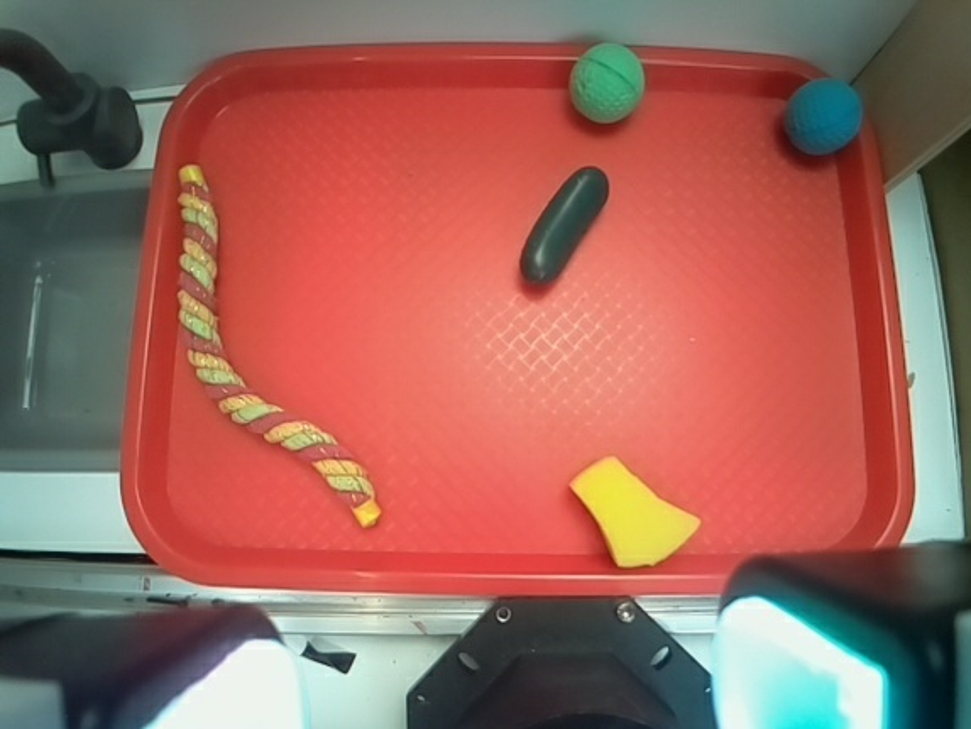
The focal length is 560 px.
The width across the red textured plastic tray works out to 40.0 cm.
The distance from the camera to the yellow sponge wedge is 25.8 cm.
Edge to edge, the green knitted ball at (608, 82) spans 3.9 cm.
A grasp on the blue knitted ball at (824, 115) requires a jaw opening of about 3.9 cm.
